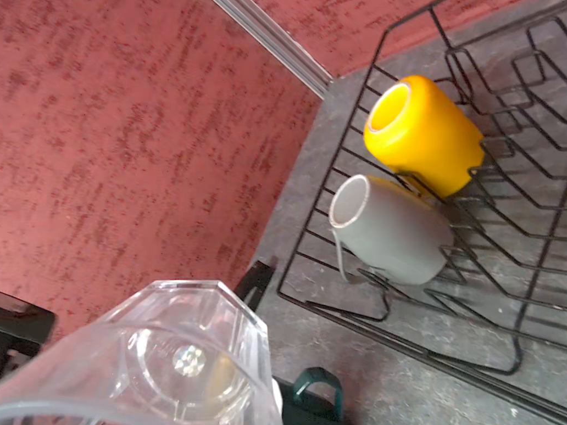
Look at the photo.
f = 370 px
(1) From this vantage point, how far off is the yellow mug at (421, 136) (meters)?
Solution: 0.342 m
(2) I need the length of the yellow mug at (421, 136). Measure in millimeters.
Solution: 118 mm
